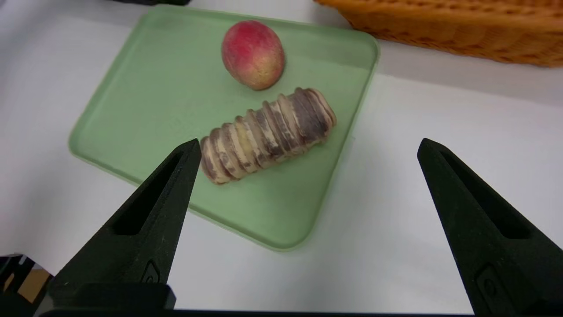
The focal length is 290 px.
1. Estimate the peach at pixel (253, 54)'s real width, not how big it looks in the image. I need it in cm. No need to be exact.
7 centimeters.
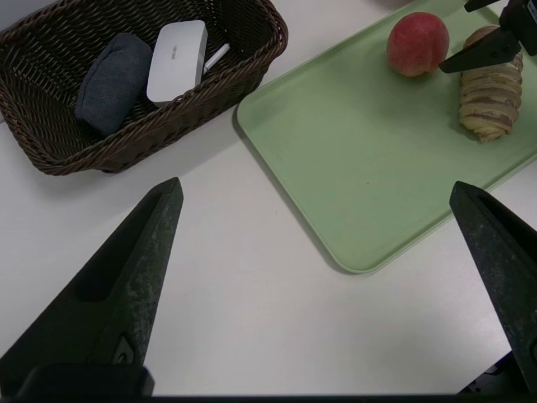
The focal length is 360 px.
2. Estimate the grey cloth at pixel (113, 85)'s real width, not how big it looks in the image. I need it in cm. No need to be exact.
6 centimeters.
